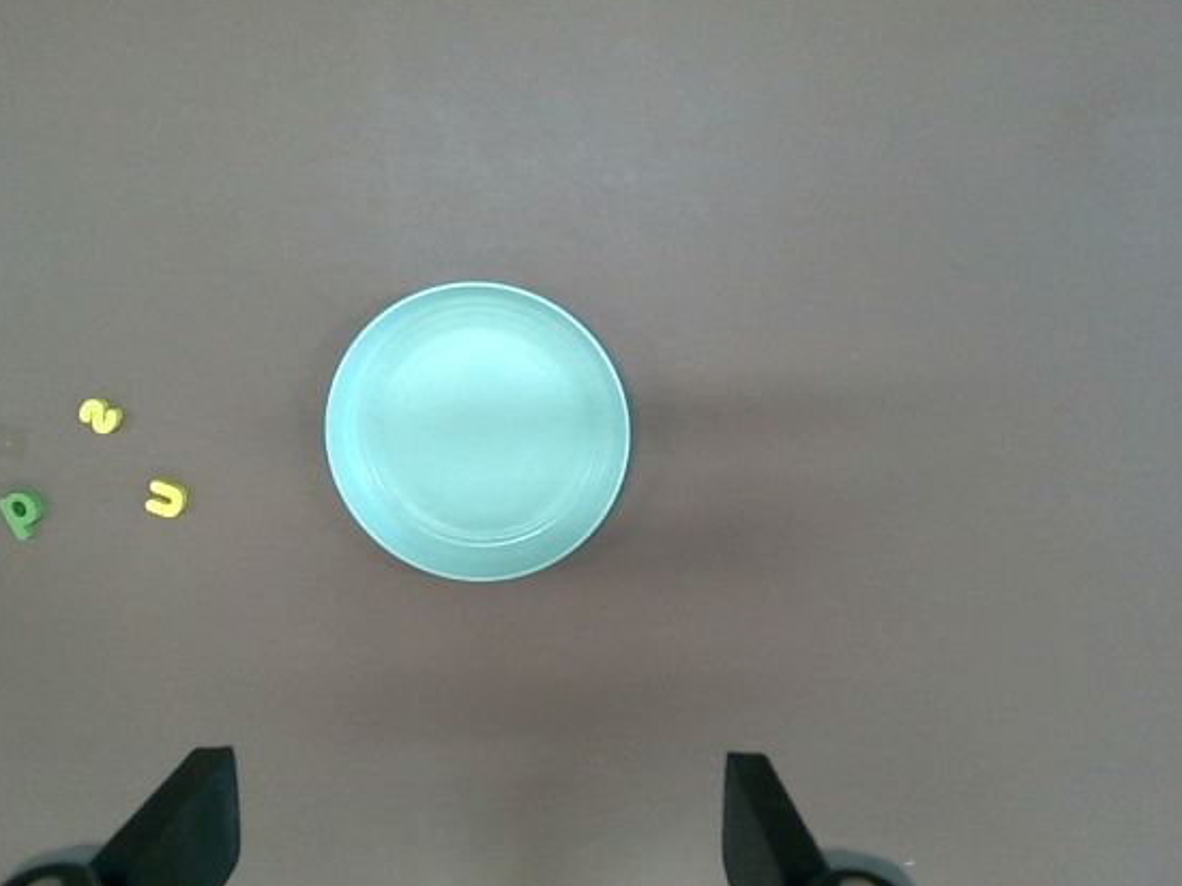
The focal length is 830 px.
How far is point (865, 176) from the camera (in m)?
0.519
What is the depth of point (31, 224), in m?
0.543
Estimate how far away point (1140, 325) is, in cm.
53.6
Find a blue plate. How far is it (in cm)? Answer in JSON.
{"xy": [479, 412], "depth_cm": 56.1}
